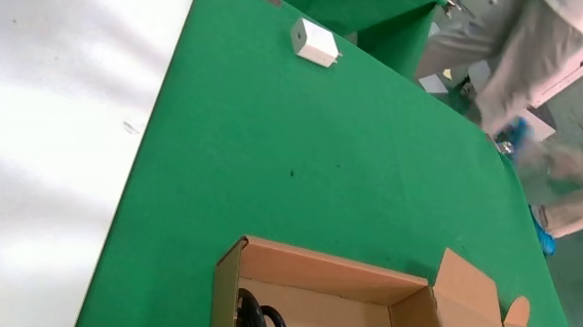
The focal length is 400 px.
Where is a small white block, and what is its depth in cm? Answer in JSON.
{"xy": [312, 40], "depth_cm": 50.8}
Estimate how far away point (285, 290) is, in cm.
31.4
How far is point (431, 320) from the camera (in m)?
0.34
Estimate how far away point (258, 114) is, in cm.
41.9
